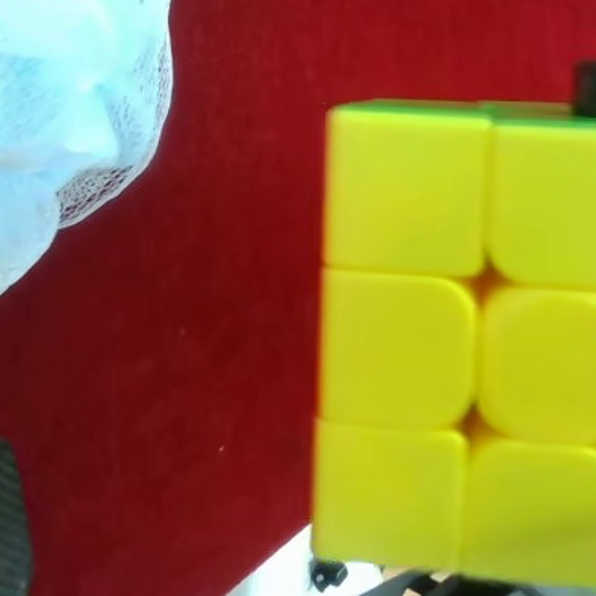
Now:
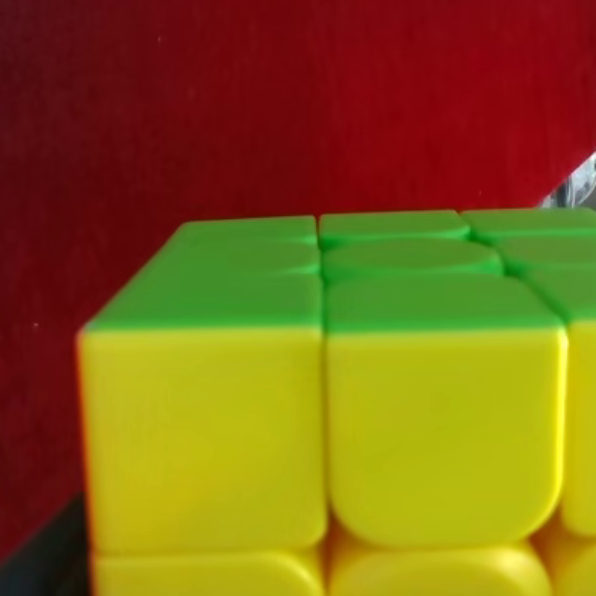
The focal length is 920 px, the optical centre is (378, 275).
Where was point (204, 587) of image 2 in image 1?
moved
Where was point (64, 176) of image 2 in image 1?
[217, 196]
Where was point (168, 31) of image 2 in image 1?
[316, 67]
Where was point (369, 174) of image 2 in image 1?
hidden
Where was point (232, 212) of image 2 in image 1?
hidden
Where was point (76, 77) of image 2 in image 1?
[235, 107]
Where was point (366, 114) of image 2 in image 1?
hidden
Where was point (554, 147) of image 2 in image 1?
out of view
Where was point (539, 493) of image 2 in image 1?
moved
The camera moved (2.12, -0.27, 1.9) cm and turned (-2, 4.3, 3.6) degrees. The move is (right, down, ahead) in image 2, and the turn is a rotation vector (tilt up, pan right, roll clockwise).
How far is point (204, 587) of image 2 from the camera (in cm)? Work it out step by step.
Same point in image 1: it moved, so can't triangulate
Depth ≈ 7.2 cm
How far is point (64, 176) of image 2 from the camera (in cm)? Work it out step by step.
Same point in image 1: (217, 196)
Lens distortion: small
Without the rotation = (217, 196) rotated by (2, -4.3, -3.6) degrees = (138, 175)
Disparity in x = 138 - 64 = 74 px
Pixels from centre = 138 - 378 = -240 px
Depth = (focal length · move right - pixels from centre · move ahead) / disparity = (920 · 2.12 - (-240) · 1.9) / 74 = (1950.4 - (-456)) / 74 = 2406.4 / 74 = 32.5 cm
